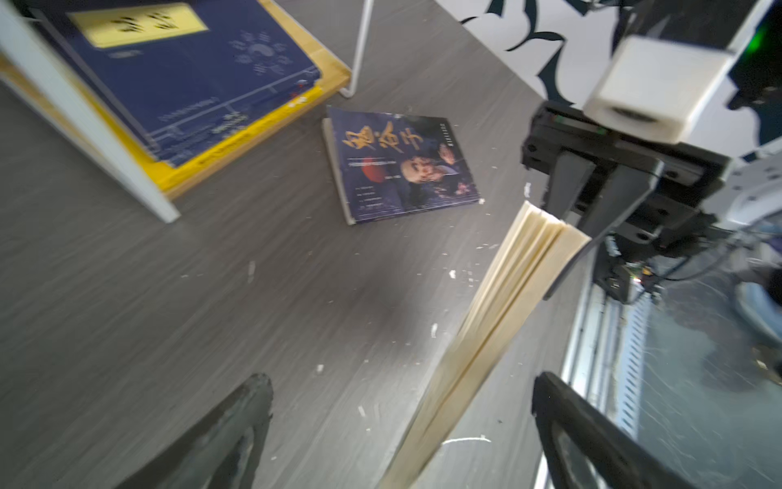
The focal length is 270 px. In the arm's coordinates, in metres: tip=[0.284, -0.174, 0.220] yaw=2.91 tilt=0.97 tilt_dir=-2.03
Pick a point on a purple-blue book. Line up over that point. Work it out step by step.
Purple-blue book: at (406, 169)
Spot straight below the gripper: (332, 386)
Error right in the image ≈ 0.076 m
Error up in the image ≈ 0.257 m
Image right, in the arm's axes = (cos(yaw), sin(yaw)) = (cos(2.91), sin(2.91)) = (-0.973, 0.230)
Image up, in the arm's axes = (-sin(yaw), cos(yaw)) = (-0.230, -0.973)
Move = error right × image right + error up × image up = 0.076 × (-0.973, 0.230) + 0.257 × (-0.230, -0.973) = (-0.133, -0.233) m
Goal = tip + move = (0.284, -0.174) + (-0.133, -0.233) = (0.151, -0.407) m
Distance to move = √((-0.133)² + (-0.233)²) = 0.268 m
Already lined up (within 0.02 m)? 0.268 ≥ 0.02, so no
